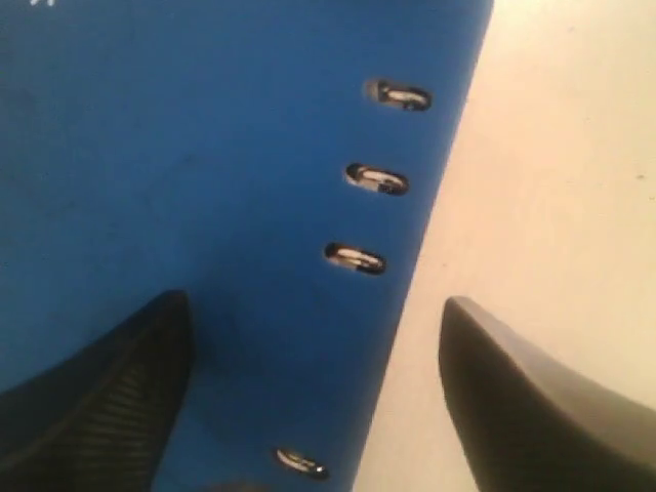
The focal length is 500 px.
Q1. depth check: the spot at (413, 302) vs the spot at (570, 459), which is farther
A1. spot at (413, 302)

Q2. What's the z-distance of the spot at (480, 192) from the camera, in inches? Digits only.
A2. 7

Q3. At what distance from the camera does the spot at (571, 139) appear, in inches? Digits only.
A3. 8

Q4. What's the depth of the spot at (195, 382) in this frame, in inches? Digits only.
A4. 5

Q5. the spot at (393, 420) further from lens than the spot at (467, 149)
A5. no

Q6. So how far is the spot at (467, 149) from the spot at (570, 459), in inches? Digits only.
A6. 5

